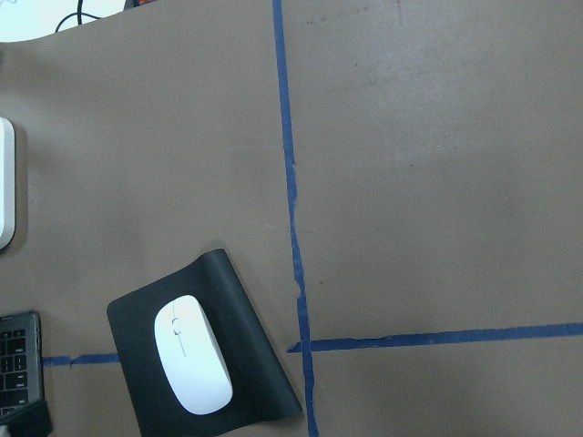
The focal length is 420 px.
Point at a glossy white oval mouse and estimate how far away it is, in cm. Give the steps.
Pixel: (189, 350)
Edge pixels: (168, 303), (213, 412)
Size in the image = sqrt((213 - 168)**2 + (412 - 303)**2) = 118 px
True size ~ 11.1 cm
Distance from the camera = focal length * true size / size in the image = 420 * 11.1 / 118 = 39.5 cm
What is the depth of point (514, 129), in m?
0.372
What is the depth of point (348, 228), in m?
0.400
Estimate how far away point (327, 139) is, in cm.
41.7
